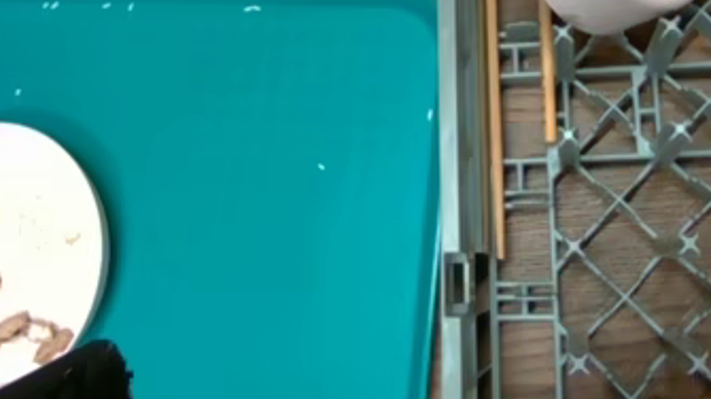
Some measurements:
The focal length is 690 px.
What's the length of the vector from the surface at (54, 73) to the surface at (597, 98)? 38.4 centimetres.
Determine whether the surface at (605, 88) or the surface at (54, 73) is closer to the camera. The surface at (605, 88).
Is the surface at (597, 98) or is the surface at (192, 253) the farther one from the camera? The surface at (192, 253).
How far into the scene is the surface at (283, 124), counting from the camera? 46.4 centimetres.
